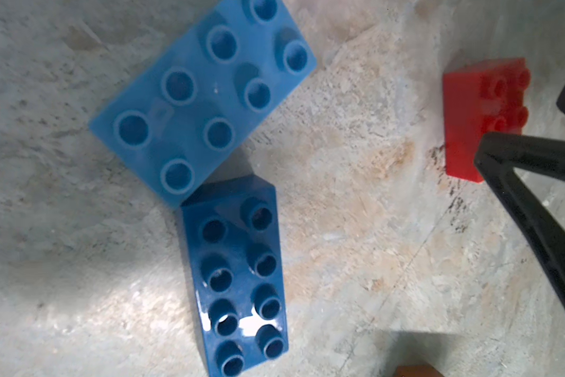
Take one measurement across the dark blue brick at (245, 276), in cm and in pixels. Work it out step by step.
True size ~ 3.0 cm
Opposite edges: (193, 286), (282, 270)
Apparent size = sqrt((282 - 193)**2 + (286 - 270)**2) = 90 px
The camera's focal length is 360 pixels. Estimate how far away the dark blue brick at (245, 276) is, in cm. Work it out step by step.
Distance from the camera = focal length * true size / apparent size = 360 * 3.0 / 90 = 12.0 cm
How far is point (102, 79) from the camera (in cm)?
10.6
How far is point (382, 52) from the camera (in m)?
0.149
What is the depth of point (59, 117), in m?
0.103
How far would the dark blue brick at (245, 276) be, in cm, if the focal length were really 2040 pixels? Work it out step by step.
Distance from the camera = focal length * true size / apparent size = 2040 * 3.0 / 90 = 68.0 cm
